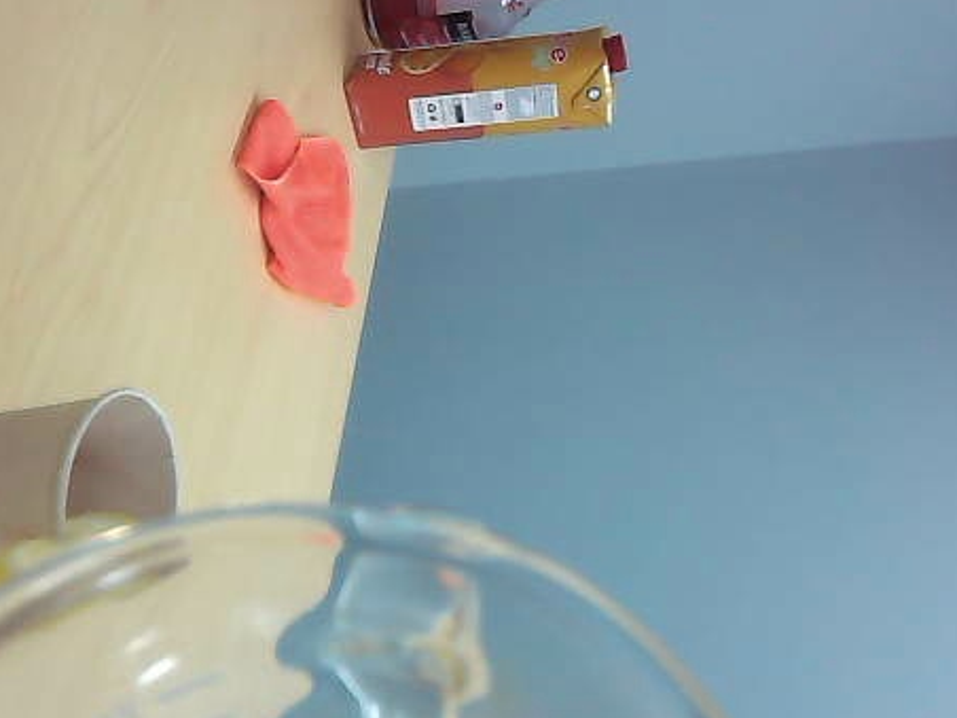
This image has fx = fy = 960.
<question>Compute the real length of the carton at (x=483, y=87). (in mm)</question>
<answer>232 mm</answer>
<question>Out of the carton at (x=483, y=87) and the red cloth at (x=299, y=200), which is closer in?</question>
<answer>The red cloth</answer>
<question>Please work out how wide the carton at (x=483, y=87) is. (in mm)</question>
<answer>77 mm</answer>
